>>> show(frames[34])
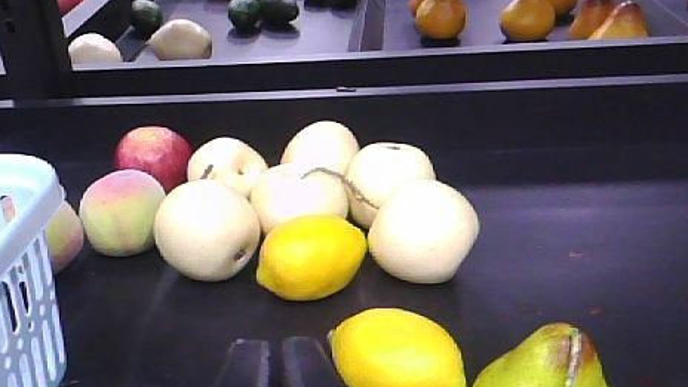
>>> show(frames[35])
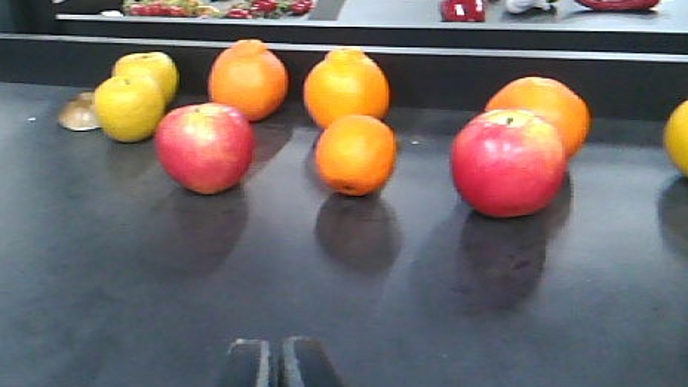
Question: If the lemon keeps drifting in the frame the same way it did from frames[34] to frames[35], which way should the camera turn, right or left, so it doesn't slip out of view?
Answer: left

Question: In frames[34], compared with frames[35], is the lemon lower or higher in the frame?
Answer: lower

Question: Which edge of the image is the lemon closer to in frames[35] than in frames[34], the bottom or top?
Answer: top

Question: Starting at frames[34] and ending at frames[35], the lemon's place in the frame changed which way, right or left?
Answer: left

